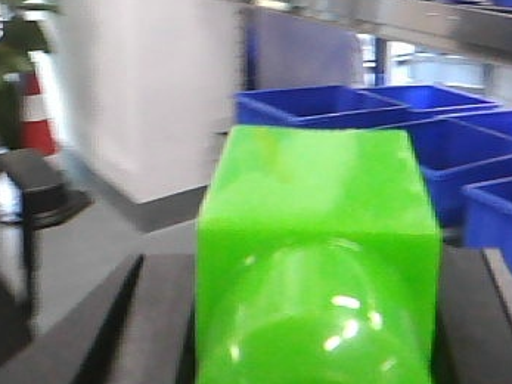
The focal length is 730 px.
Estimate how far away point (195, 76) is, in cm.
222.8
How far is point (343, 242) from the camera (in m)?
0.088
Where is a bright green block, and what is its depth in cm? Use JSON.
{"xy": [317, 272], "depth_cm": 8.5}
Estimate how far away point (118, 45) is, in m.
2.135
